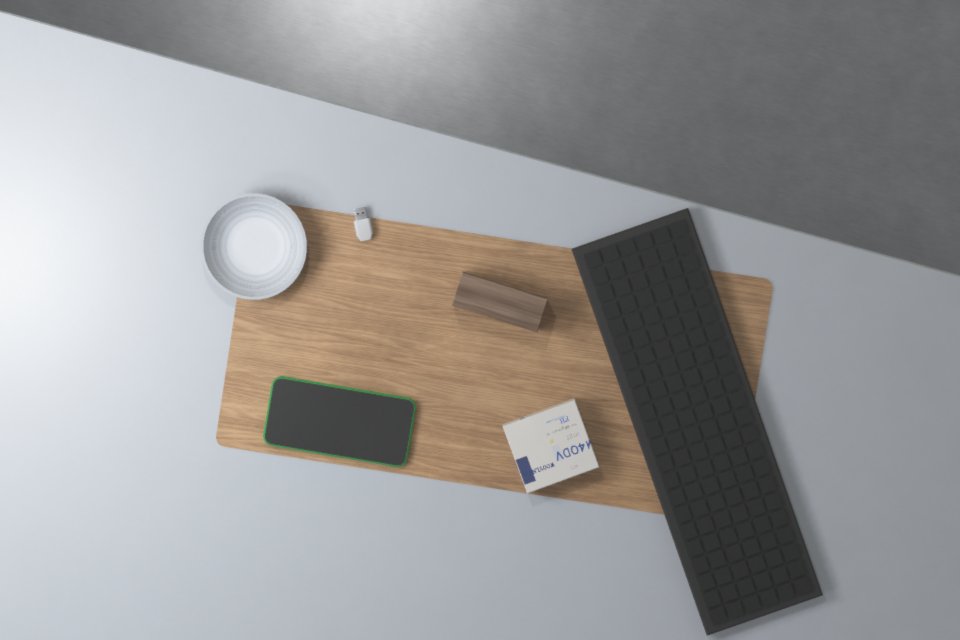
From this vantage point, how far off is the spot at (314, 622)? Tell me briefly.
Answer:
The depth of the spot at (314, 622) is 2.8 m.
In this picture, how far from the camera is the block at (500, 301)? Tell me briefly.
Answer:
The estimated depth of the block at (500, 301) from the camera is 2.7 m.
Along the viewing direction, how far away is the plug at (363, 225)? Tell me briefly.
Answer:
The camera sees the plug at (363, 225) at a depth of 2.7 m.
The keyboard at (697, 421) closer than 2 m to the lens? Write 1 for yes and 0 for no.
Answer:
0
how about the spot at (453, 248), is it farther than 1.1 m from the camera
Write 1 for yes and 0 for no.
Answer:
1
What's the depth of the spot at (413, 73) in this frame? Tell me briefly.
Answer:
The range from the camera to the spot at (413, 73) is 3.4 m.
